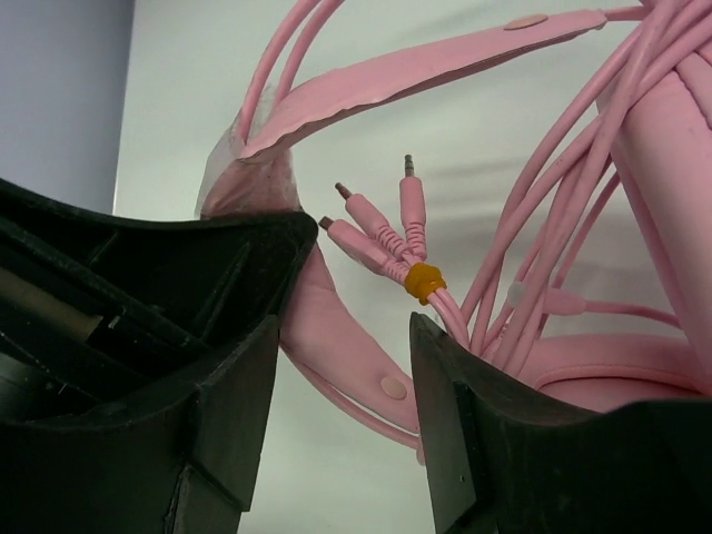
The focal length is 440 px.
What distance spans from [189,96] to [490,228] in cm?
36.9

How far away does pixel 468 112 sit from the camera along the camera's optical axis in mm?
275

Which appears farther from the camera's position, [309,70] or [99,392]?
[309,70]

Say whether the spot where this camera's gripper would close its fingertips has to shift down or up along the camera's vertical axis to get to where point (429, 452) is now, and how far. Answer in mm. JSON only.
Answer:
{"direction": "down", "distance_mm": 26}

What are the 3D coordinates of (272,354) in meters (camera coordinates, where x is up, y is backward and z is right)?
(-0.026, -0.138, -0.027)

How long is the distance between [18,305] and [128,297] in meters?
0.02

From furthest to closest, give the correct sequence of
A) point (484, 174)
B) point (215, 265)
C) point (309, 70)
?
point (309, 70), point (484, 174), point (215, 265)

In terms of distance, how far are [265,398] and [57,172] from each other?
55.0 centimetres

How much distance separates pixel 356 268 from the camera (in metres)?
0.32

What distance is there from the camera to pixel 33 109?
20.12 inches

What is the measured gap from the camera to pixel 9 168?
0.49m

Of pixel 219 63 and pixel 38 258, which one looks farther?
pixel 219 63

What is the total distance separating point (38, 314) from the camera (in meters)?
0.10

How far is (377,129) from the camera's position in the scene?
0.32 metres

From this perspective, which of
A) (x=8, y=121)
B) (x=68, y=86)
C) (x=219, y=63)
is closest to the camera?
(x=219, y=63)

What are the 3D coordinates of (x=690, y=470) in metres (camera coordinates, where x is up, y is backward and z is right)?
(-0.014, -0.030, 0.023)

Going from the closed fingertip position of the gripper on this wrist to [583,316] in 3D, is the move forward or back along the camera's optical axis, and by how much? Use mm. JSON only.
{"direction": "forward", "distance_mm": 78}

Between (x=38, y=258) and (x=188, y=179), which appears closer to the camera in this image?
(x=38, y=258)

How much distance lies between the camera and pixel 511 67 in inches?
10.27

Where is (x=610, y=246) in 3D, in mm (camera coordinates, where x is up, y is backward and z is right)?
(12, -222, 128)

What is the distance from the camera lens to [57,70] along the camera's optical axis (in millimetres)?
529

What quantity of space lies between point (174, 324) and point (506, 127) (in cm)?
21.9

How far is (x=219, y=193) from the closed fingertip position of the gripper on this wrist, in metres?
0.06

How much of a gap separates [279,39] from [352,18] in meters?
0.22

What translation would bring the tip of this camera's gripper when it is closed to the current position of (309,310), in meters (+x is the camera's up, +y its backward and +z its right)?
(0.005, -0.010, -0.012)

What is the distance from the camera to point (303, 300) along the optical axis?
0.16 metres

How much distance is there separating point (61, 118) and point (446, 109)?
49.5cm
